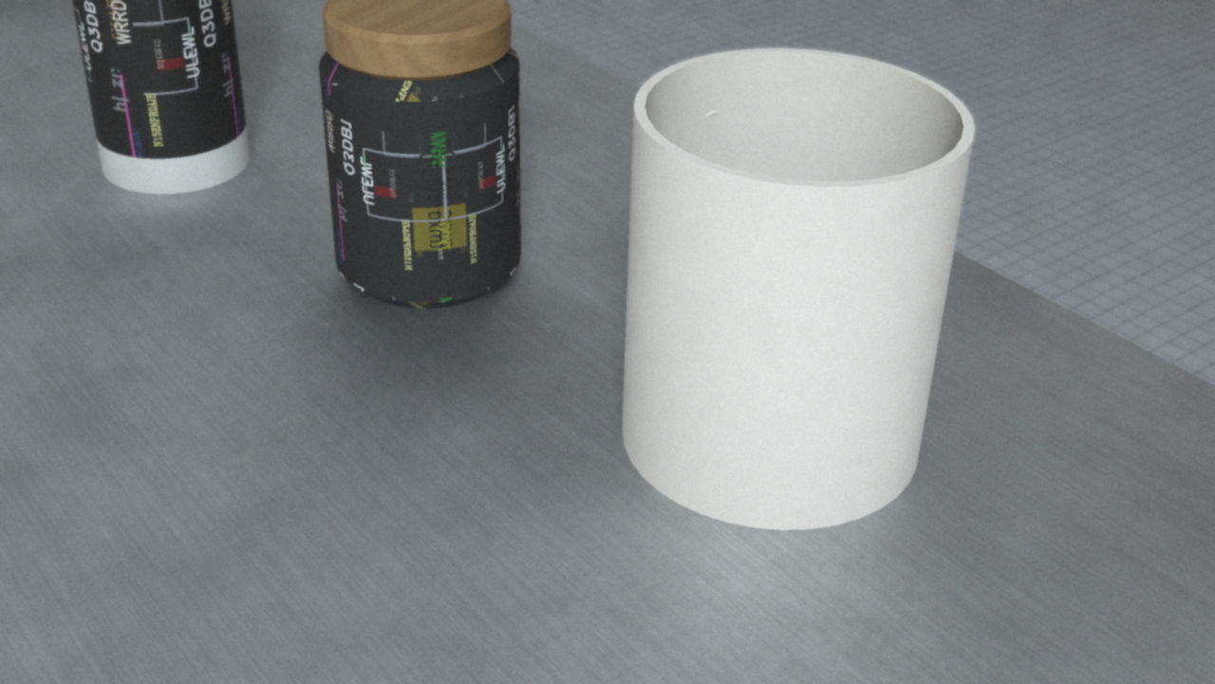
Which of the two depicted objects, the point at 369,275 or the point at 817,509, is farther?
the point at 369,275

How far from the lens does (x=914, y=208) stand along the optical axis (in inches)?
14.37

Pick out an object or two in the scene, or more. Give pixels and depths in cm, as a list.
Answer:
- mug [787, 280]: 36.8 cm

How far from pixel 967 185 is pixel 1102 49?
2.055 ft

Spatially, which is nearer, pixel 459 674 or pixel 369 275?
pixel 459 674

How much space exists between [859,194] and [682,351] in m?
0.068

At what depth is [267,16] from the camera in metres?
0.739

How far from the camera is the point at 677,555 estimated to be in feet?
1.316

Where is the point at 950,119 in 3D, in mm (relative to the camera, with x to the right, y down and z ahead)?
(94, -61, 400)

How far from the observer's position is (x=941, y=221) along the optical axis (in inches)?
14.79

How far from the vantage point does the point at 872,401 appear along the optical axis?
0.394m

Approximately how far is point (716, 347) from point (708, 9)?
230.2 centimetres

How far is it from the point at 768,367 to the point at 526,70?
13.49 inches

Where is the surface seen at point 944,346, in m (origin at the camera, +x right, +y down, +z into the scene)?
(0.114, 0.001, 0.494)

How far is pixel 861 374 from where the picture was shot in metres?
0.387

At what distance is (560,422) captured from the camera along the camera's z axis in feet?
1.483

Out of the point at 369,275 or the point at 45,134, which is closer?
the point at 369,275

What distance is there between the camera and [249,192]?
57.7 cm
